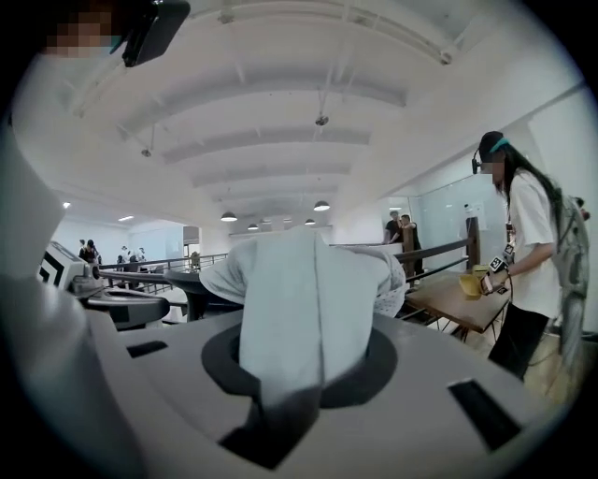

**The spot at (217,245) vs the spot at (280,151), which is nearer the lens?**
the spot at (280,151)

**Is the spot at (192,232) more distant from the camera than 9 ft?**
yes

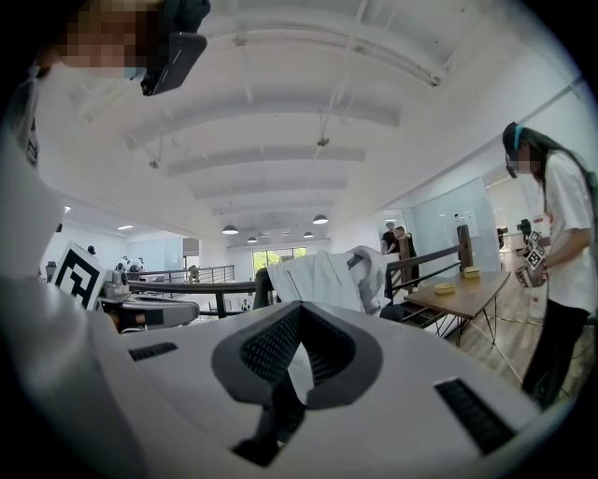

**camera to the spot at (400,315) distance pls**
about 1.1 ft

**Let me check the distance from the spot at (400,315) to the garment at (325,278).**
about 1.1 ft

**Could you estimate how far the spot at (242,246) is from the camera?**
about 22.4 ft

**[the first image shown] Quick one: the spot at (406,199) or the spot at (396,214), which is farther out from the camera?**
the spot at (406,199)

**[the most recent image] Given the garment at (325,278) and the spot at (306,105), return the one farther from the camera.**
the spot at (306,105)

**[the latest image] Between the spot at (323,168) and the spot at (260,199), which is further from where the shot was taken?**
the spot at (260,199)

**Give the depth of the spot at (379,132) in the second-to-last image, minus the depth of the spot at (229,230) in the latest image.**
-7.9 ft

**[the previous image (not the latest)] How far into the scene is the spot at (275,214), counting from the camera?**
about 23.5 ft

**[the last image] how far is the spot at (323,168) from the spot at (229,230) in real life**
about 13.6 ft

